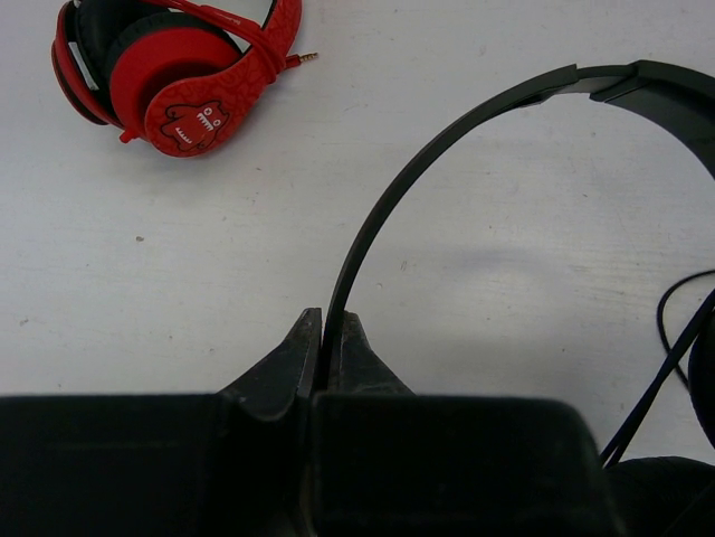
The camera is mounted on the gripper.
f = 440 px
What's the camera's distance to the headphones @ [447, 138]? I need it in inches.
Approx. 4.5 inches.
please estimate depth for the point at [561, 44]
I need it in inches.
Approx. 10.9 inches.
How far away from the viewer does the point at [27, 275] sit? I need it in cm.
Approx. 35.2 centimeters.
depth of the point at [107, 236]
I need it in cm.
Approx. 33.9 centimeters.
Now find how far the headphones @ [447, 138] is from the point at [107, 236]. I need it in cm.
Approx. 31.0 centimeters.
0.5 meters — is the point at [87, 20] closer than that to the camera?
Yes.
